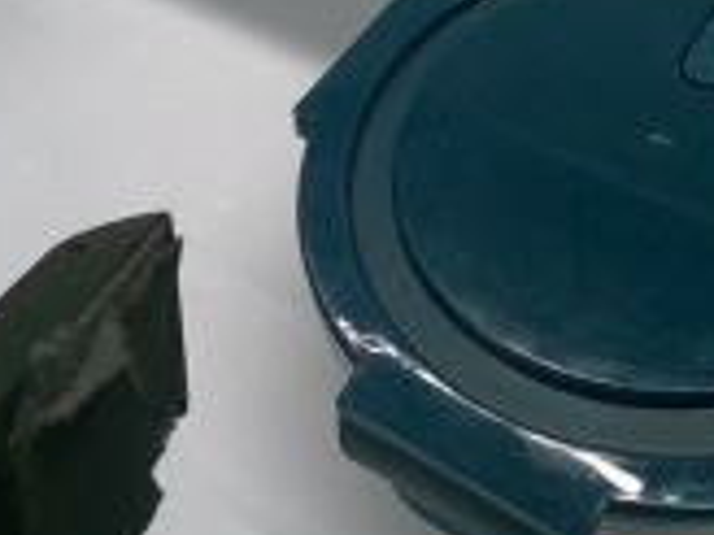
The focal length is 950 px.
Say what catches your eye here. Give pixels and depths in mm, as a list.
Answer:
- blue clip lid (690, 228): 173 mm

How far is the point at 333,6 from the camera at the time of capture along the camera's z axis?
33.0 centimetres

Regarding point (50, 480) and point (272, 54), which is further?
point (272, 54)

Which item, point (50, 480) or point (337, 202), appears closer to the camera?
point (50, 480)

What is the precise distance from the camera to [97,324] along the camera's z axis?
0.081 m

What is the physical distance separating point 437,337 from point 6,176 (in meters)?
0.196

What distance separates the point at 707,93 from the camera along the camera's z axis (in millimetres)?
189

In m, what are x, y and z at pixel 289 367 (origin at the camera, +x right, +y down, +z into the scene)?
(-0.017, 0.026, 0.256)

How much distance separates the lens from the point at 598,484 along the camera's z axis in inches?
6.09

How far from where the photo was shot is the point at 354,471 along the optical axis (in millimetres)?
237

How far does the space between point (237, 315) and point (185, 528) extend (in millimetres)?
60

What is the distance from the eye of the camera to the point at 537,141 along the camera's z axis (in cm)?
19.1

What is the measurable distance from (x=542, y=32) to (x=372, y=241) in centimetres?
6.3

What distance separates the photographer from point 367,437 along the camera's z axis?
17.2 cm

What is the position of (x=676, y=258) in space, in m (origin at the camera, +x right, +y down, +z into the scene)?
(0.060, -0.002, 0.171)

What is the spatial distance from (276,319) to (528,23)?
4.24 inches

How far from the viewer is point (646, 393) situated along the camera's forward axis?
16.0 cm
